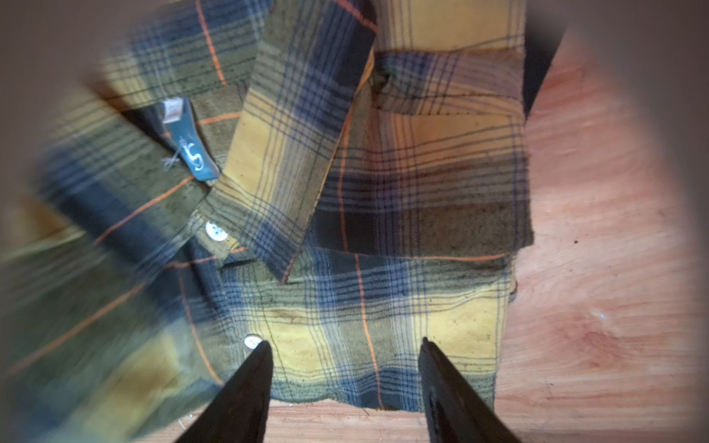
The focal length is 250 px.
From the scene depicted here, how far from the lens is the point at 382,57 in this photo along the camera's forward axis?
0.106m

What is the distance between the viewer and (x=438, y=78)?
10.4 centimetres

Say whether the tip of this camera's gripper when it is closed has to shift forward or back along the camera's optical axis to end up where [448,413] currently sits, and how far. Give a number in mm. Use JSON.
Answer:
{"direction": "back", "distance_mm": 19}

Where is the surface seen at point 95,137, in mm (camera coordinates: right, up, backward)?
(-128, 38, -125)

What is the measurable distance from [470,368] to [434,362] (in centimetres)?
7.7

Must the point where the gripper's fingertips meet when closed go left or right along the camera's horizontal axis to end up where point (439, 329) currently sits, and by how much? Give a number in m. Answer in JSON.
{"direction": "right", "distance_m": 0.050}

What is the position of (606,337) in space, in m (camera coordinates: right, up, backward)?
(0.151, -0.065, -0.145)

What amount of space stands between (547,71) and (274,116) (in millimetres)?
129

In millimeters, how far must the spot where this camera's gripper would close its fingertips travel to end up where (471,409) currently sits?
44

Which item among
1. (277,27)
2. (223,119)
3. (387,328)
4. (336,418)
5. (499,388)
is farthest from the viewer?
(336,418)

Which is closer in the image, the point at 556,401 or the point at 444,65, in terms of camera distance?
the point at 444,65

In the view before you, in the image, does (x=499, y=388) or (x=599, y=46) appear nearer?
(x=599, y=46)

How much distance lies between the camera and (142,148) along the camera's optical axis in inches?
5.12

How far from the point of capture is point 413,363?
15.3 cm

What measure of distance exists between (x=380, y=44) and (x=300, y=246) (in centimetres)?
9.4

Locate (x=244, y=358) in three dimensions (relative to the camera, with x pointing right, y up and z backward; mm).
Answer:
(-75, -94, -180)

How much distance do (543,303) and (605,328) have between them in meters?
0.035

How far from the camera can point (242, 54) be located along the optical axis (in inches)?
4.44

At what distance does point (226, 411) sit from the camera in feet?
0.211

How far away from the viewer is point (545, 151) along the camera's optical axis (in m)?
0.127

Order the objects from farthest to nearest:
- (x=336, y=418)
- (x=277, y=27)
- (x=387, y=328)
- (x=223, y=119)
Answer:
(x=336, y=418), (x=387, y=328), (x=223, y=119), (x=277, y=27)

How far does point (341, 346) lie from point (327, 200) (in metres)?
0.092

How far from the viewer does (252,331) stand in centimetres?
16.8

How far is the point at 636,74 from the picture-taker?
111 mm

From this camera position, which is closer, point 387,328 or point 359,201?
point 359,201

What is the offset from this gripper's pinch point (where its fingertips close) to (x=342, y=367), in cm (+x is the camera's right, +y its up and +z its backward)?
(-0.5, -4.2, -7.1)

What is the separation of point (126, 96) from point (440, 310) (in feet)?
0.644
